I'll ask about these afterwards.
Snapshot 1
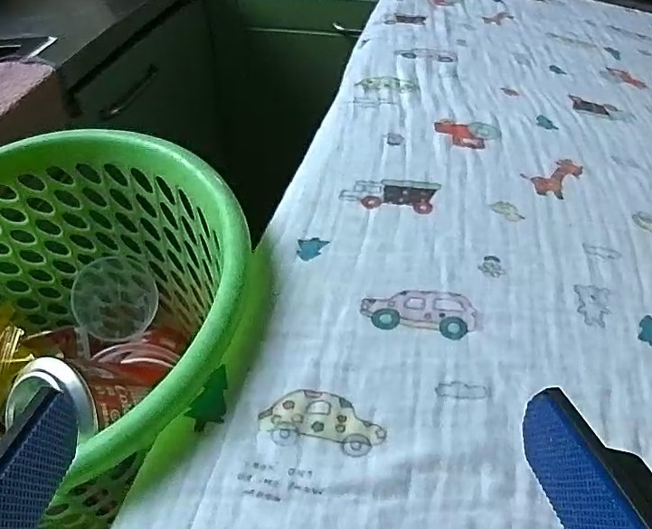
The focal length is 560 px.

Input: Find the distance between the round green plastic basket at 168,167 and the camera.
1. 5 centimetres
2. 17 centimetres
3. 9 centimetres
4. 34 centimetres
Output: 4.
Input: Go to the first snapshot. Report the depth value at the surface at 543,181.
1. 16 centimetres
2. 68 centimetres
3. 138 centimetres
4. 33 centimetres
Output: 4.
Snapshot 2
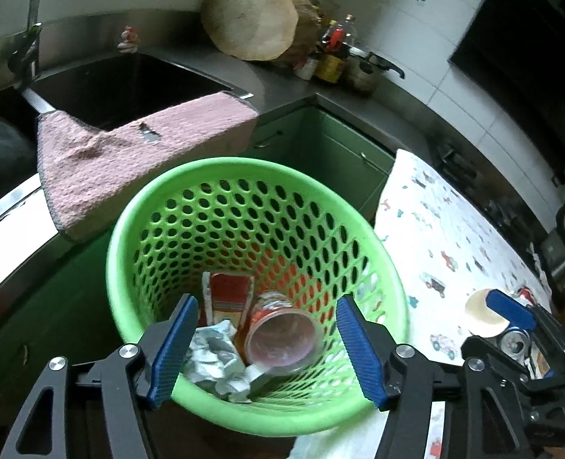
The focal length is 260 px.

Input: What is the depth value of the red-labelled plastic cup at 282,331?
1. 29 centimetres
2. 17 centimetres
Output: 1.
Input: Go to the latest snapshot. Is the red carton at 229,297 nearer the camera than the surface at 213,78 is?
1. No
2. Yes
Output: 2.
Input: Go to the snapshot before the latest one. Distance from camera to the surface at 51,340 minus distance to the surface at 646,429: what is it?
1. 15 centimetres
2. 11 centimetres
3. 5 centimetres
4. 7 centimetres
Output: 1.
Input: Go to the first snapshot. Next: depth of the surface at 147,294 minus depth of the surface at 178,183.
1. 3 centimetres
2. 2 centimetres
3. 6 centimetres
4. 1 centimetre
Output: 3.
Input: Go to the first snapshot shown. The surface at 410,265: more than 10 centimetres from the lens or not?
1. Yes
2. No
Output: 1.
